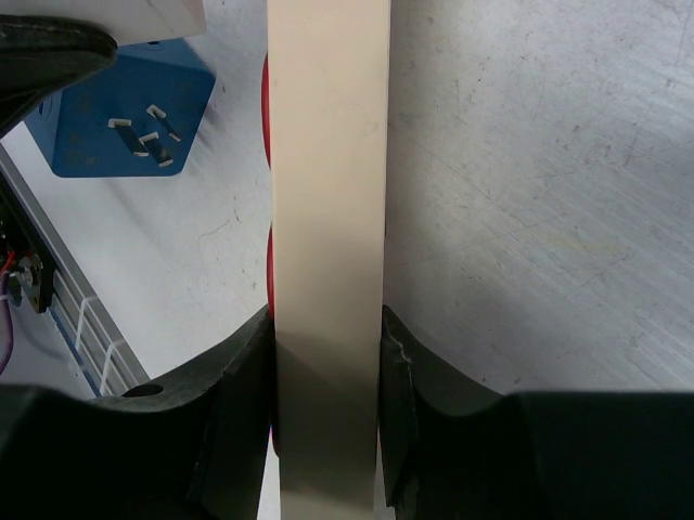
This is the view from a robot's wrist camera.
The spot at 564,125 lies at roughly 109 mm from the camera.
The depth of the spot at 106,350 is 333 mm.
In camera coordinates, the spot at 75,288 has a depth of 356 mm.
